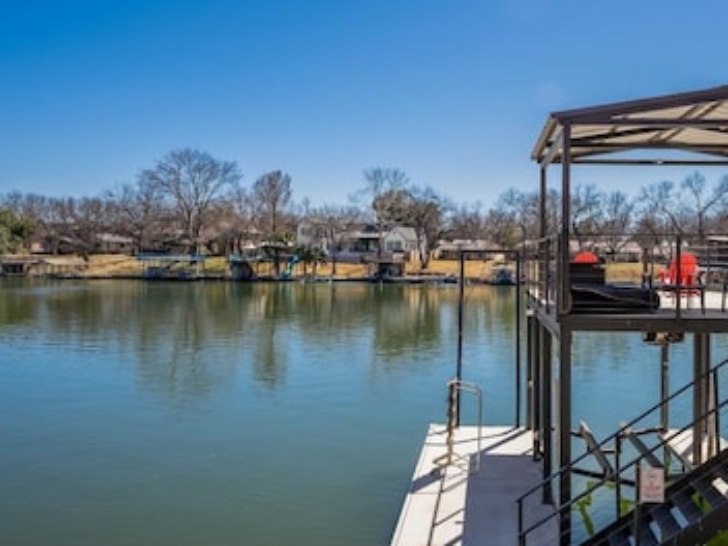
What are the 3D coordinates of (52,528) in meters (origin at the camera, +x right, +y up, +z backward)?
(-4.09, -3.41, -11.43)

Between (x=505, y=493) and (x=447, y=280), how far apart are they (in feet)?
206

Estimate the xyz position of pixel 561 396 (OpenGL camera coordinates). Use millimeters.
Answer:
(1938, -1209, -7831)

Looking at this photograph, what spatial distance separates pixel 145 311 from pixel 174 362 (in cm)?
1918

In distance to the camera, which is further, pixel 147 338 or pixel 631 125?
pixel 147 338

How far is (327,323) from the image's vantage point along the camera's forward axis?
38552 mm

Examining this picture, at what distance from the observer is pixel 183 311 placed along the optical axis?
4530 centimetres

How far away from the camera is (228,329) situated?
35889mm

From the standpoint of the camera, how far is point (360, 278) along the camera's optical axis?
75.6m

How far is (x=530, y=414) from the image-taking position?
1327cm

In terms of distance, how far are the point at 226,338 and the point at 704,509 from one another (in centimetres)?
2704

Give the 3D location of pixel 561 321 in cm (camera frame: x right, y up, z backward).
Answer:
(191, -47, -772)

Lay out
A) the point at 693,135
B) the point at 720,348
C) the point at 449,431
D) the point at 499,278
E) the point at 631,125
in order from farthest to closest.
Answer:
the point at 499,278 → the point at 720,348 → the point at 449,431 → the point at 693,135 → the point at 631,125

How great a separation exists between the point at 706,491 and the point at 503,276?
204 ft

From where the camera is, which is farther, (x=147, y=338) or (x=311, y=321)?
(x=311, y=321)

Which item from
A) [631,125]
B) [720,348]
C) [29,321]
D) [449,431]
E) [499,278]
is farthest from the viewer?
[499,278]

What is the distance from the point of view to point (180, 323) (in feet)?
126

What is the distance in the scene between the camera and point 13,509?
40.4 feet

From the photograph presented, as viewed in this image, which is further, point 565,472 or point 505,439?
point 505,439

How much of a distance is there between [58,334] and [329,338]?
10.6m

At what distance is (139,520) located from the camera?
11639 mm

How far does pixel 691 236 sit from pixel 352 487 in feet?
22.9

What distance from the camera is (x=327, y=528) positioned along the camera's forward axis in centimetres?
1082
